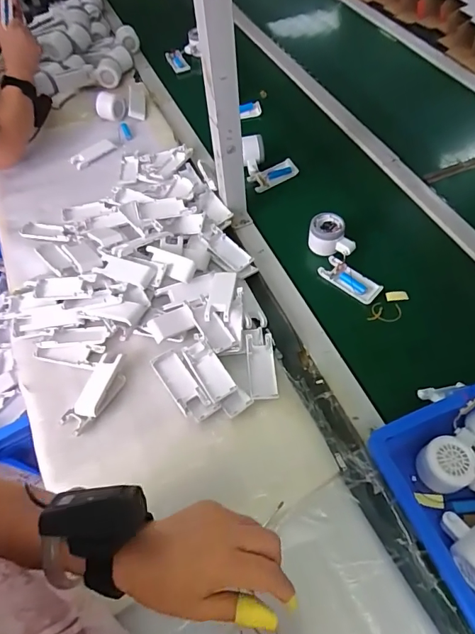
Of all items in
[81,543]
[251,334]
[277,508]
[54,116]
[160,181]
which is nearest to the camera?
[81,543]

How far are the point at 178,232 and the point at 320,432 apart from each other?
1.349ft

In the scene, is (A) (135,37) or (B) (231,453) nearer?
(B) (231,453)

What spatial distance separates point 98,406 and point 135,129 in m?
0.67

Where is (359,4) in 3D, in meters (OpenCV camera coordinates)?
(0.370, -0.949, 1.288)

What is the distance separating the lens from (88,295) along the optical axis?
661 millimetres

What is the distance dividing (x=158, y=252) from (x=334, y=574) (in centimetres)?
51.2

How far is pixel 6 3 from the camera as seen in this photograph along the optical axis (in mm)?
874

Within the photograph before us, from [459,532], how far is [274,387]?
0.881ft

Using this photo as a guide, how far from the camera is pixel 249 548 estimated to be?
1.024 ft

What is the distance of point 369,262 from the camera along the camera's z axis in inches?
31.72

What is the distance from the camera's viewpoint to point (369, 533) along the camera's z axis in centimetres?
49.9

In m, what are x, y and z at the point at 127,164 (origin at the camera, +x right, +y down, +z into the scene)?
(-0.231, -0.320, 0.892)

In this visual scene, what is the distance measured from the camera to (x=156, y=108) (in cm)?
98.7

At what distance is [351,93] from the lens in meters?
1.22

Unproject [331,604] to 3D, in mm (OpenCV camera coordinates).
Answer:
(102, 312, 460)

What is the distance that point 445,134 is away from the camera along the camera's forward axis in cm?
107.7

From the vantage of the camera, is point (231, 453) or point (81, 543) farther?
point (231, 453)

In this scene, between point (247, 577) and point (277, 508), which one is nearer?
point (247, 577)

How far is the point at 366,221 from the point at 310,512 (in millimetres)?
552

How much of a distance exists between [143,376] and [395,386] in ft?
1.56

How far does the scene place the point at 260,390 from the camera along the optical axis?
588 mm

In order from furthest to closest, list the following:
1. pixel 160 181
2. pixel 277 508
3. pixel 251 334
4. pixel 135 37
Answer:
pixel 135 37 > pixel 160 181 > pixel 251 334 > pixel 277 508
